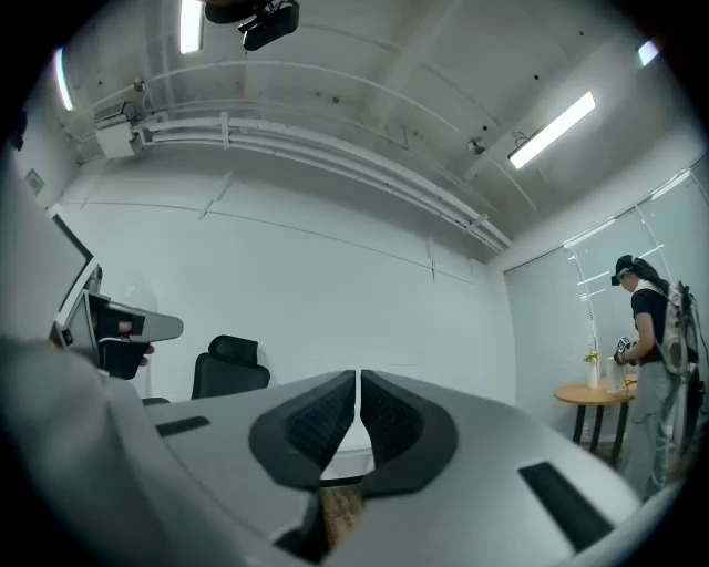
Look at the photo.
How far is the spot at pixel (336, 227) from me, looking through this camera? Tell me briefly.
Depth: 1.62m.
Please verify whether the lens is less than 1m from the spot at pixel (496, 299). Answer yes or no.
no
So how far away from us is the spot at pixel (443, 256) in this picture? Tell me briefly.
I'd say 2.15m.
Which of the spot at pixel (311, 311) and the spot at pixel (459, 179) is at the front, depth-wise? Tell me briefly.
Going with the spot at pixel (311, 311).
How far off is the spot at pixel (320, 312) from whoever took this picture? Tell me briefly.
Close to 1.30m.
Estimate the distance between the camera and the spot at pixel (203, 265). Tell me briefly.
It's about 1.05m away.
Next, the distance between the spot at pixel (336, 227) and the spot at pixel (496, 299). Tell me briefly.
Best guess: 2.64m.
